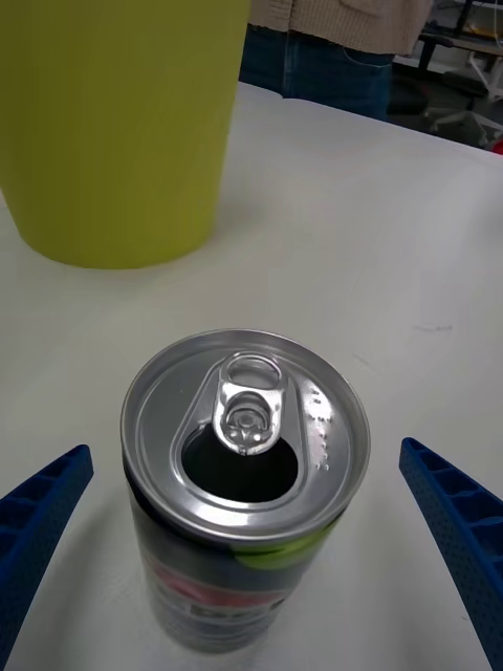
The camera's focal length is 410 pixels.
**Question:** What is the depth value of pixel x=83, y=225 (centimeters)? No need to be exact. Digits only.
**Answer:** 26

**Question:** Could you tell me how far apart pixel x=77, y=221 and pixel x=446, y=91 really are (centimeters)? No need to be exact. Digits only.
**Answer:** 407

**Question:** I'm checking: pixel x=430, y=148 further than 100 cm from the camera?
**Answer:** no

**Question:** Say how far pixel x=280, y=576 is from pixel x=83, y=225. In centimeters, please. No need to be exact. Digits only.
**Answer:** 24

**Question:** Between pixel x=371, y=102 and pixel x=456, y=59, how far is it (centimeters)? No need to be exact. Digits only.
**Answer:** 341

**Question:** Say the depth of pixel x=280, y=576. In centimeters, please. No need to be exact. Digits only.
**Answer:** 9

